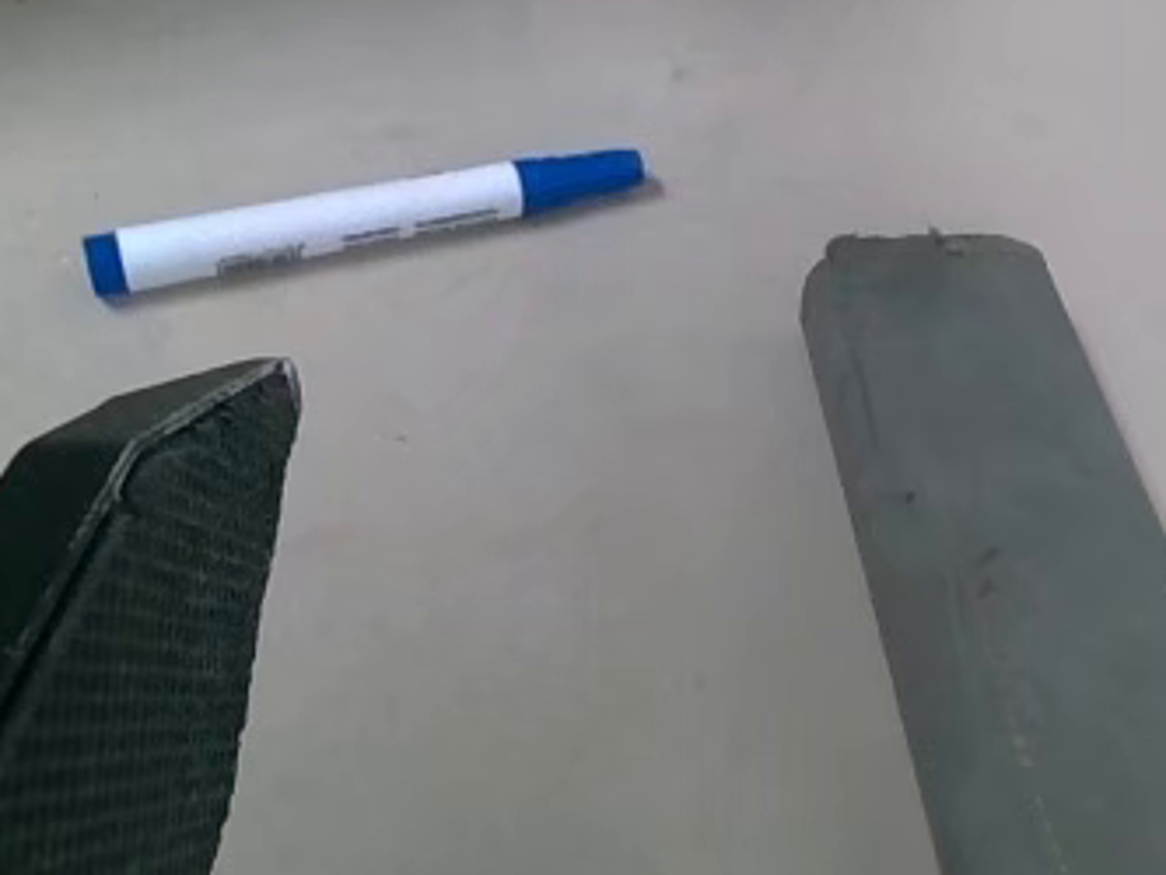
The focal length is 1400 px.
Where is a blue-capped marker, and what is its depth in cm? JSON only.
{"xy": [278, 232], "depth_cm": 30.6}
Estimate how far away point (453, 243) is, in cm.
32.2
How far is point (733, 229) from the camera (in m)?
0.33
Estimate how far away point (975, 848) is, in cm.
22.2
